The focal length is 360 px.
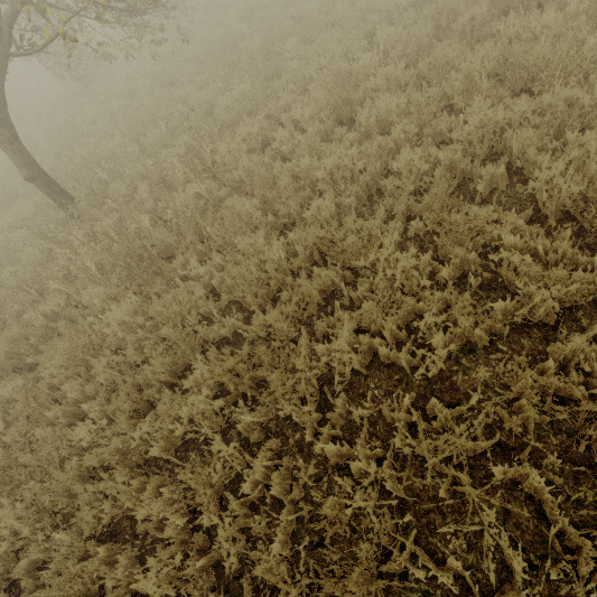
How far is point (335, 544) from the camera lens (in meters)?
3.05

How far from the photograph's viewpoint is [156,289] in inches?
230

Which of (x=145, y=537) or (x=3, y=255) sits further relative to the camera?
(x=3, y=255)

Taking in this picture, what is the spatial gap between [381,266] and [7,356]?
624 cm

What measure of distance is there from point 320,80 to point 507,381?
6.15 metres

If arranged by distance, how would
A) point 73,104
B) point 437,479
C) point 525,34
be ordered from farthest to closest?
point 73,104
point 525,34
point 437,479

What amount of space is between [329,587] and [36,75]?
26730 mm

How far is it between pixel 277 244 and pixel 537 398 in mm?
3338

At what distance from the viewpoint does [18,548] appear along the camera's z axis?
13.4ft

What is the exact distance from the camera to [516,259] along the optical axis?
138 inches

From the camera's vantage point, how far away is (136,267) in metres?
5.82

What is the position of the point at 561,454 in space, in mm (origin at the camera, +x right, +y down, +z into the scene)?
(2148, 1274, 2798)

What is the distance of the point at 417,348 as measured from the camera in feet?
12.4

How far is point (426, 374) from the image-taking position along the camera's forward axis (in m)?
3.59

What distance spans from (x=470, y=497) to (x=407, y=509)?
577 millimetres

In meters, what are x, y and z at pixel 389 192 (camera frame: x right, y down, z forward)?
(1.21, -1.39, 4.79)

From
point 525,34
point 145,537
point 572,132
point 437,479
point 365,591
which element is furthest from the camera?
point 525,34

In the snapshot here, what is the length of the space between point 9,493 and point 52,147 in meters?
10.4

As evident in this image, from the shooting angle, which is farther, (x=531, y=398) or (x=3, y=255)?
(x=3, y=255)

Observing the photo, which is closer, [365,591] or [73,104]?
[365,591]

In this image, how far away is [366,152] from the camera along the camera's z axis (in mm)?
5530

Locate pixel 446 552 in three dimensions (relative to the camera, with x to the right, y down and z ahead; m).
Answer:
(1.18, 2.04, 2.73)

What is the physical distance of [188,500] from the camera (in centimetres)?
383
